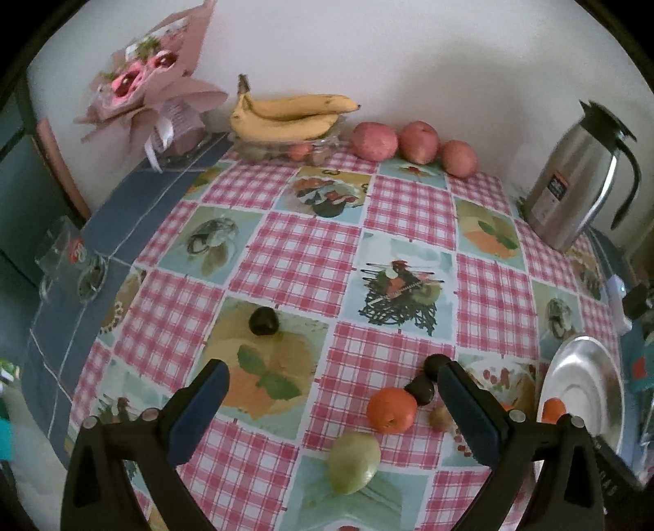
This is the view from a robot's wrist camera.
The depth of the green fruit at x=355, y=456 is 150 mm.
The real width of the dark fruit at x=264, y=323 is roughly 28 mm.
